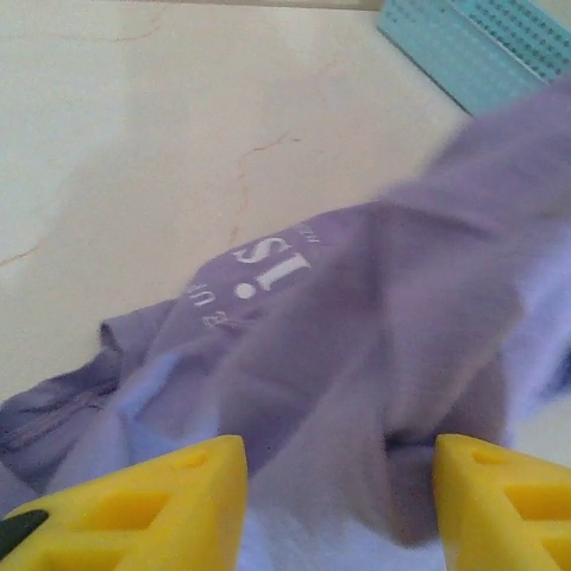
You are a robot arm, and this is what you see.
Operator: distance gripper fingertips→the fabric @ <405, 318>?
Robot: 3.2 cm
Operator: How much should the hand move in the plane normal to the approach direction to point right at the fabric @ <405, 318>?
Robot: 1.4 cm right, 2.1 cm up
